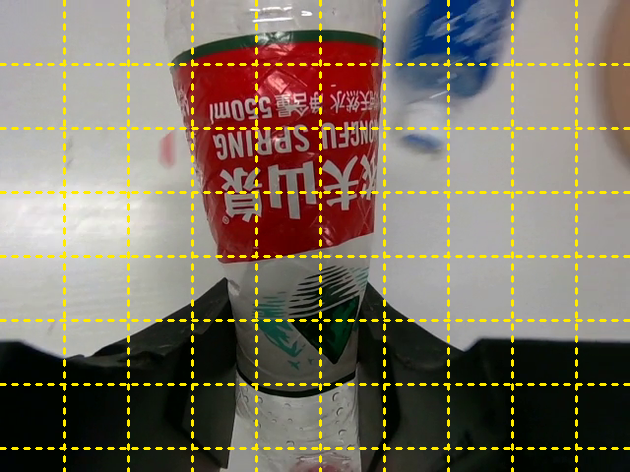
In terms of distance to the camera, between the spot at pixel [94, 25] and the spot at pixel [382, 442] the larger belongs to the spot at pixel [94, 25].
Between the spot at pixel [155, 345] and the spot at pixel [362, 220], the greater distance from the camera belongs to the spot at pixel [362, 220].
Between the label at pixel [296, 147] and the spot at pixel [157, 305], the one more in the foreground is the label at pixel [296, 147].
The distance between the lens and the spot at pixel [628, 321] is 0.365 metres.
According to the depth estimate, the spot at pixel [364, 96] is 0.095 metres from the camera.
